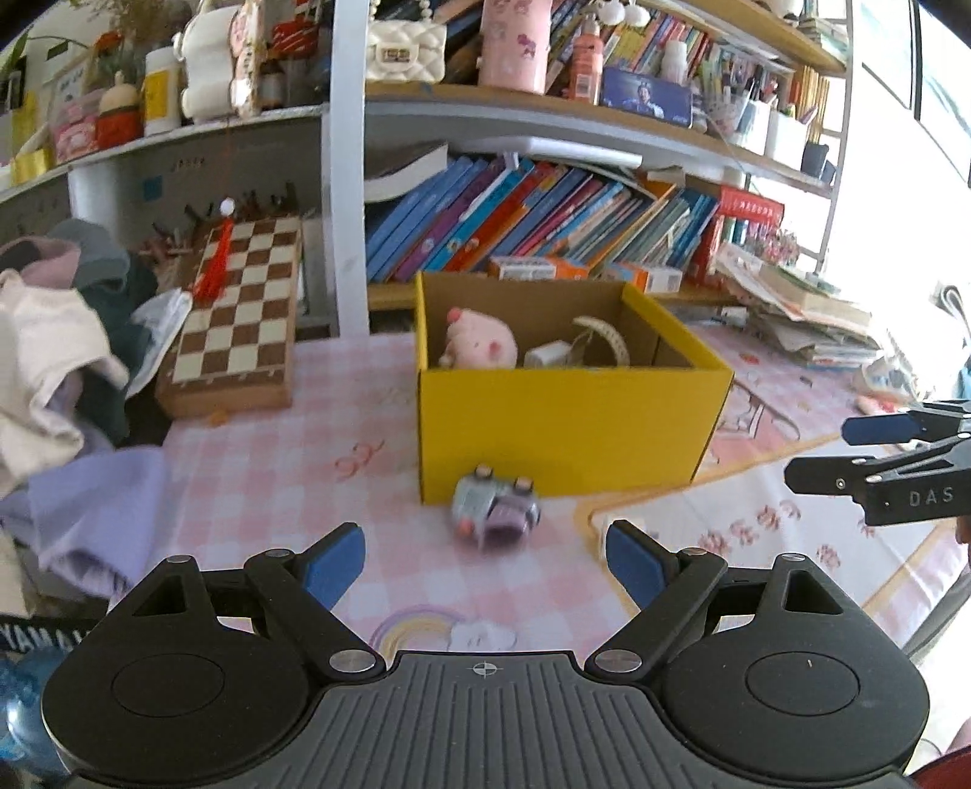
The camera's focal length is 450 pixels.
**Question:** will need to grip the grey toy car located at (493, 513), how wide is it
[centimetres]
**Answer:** 6.1

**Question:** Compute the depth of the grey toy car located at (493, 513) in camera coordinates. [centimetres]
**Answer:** 29.6

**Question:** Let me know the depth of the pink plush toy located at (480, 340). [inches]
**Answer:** 15.8

